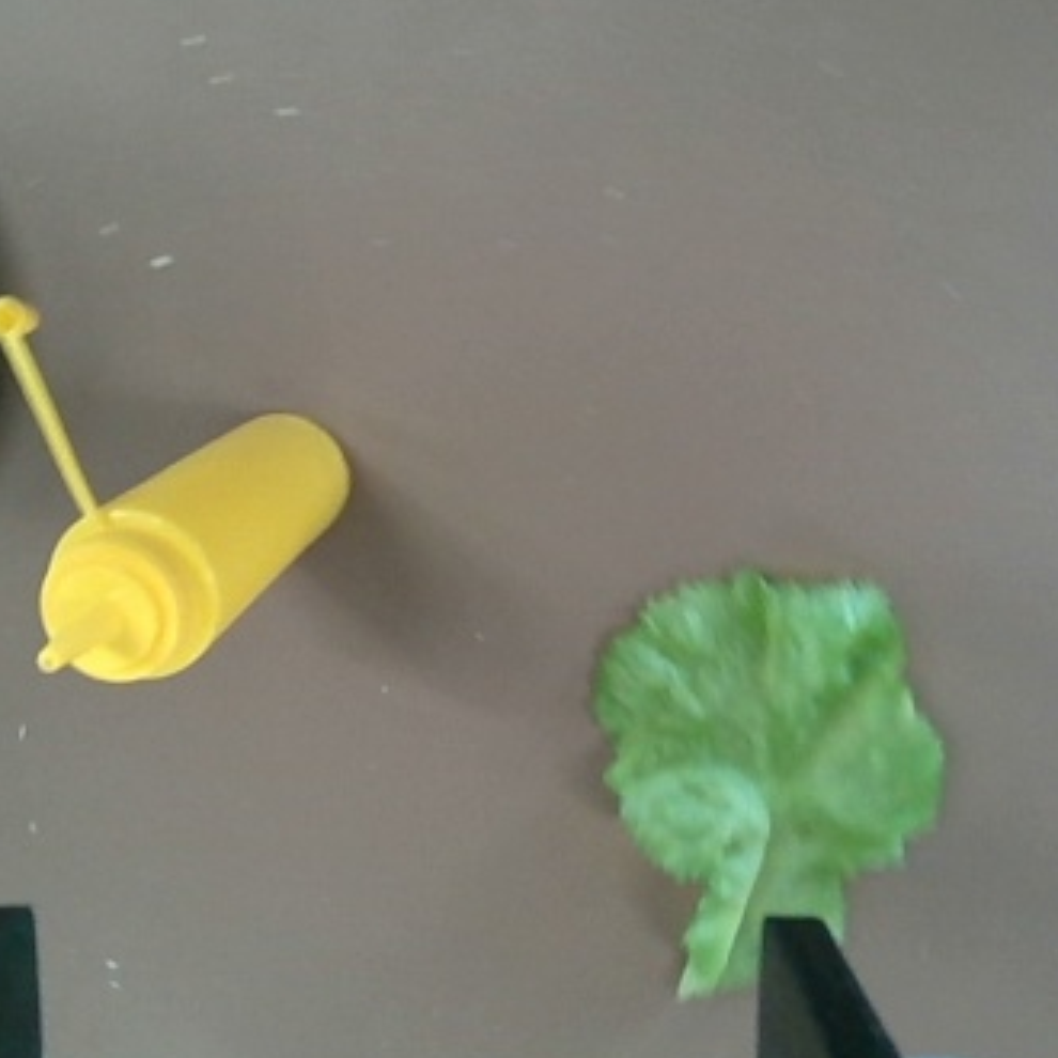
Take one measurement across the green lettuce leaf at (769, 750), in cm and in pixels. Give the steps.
True size: about 13.7 cm
Opposite edges: (710, 582), (831, 924)
Size in the image = sqrt((831 - 710)^2 + (924 - 582)^2) = 363 px
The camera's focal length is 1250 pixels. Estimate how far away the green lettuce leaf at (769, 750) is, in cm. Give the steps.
Depth = focal length * true size / size in the image = 1250 * 13.7 / 363 = 47.2 cm
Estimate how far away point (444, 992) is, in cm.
49.8
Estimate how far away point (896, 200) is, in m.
0.40
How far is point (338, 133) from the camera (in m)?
0.43
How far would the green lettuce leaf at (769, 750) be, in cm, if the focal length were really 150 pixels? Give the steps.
Depth = focal length * true size / size in the image = 150 * 13.7 / 363 = 5.7 cm
